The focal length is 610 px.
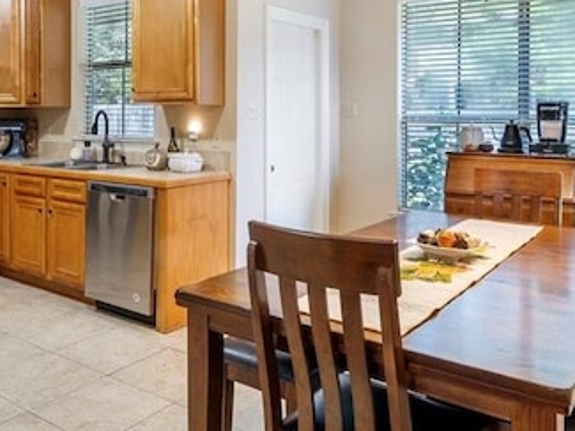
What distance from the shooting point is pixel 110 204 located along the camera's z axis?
3.71 metres

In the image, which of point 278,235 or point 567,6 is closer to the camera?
point 278,235

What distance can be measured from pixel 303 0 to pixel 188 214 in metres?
1.95

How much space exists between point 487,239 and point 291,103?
2248mm

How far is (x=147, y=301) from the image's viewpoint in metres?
3.66

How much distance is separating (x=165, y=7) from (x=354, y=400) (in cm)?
304

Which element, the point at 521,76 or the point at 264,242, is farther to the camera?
the point at 521,76

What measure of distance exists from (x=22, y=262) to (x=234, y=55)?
7.14ft

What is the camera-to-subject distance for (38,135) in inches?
203

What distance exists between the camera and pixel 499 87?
4.60 metres

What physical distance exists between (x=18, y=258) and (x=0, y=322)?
0.80 meters

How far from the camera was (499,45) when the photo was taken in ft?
15.0

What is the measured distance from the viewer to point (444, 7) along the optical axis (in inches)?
185

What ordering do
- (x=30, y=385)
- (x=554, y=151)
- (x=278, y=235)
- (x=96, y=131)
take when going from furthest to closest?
1. (x=96, y=131)
2. (x=554, y=151)
3. (x=30, y=385)
4. (x=278, y=235)

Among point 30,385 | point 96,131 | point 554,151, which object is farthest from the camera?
point 96,131

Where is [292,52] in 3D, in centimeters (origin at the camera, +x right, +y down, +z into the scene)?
(4, -125, 454)

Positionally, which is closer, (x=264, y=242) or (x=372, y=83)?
(x=264, y=242)

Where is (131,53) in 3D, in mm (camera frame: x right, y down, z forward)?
(-1163, -1207, 4319)

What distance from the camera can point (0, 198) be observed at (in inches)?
174

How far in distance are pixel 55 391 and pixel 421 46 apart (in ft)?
11.9

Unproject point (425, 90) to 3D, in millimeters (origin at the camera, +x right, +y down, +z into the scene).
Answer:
(1078, -1000, 4885)

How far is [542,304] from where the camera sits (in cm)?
187

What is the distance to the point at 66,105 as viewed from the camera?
4.86 meters
